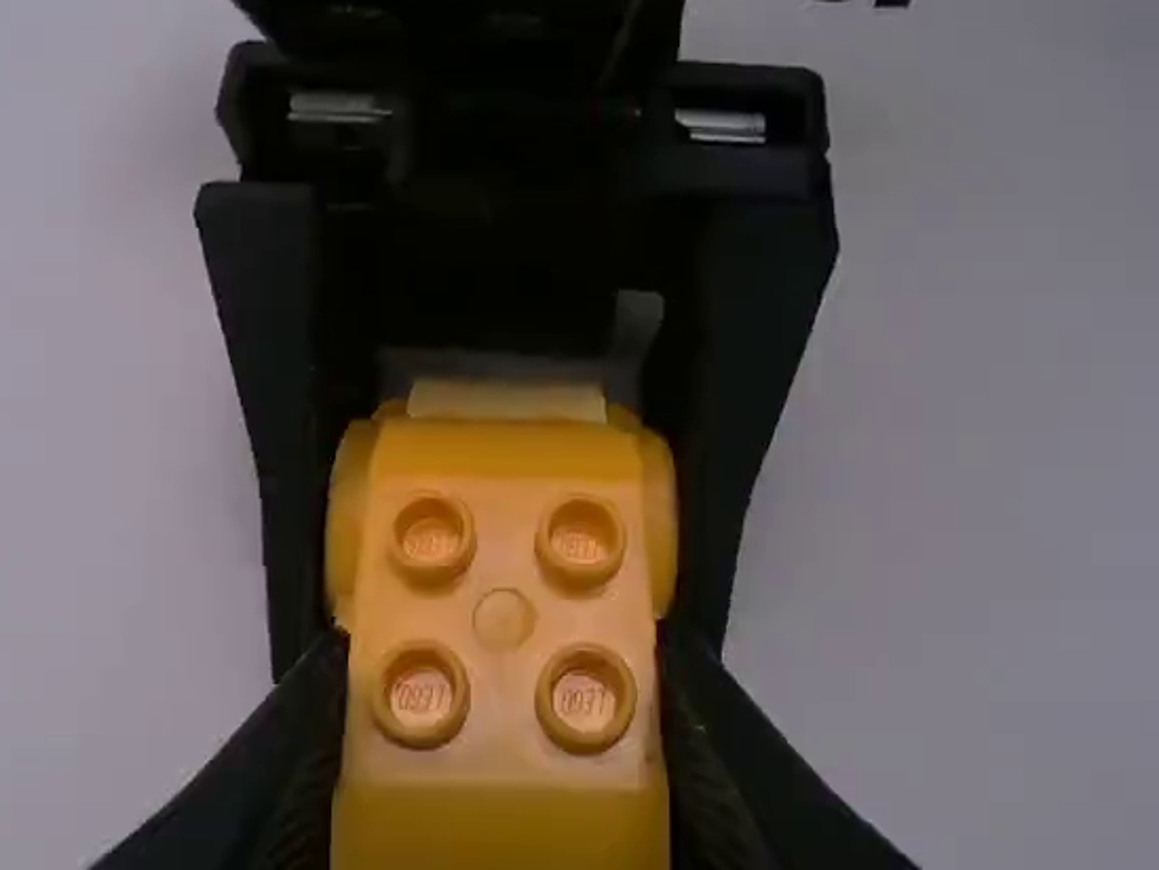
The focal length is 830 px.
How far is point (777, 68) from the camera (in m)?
0.134
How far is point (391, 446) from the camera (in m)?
0.103
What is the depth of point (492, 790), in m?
0.079
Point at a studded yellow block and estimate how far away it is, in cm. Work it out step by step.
Location: (505, 575)
Edge pixels: (336, 622), (657, 622)
Apparent span = 657 - 336 = 321 px
Actual span ~ 3.6 cm
Depth = focal length * actual span / apparent span = 830 * 3.6 / 321 = 9.3 cm
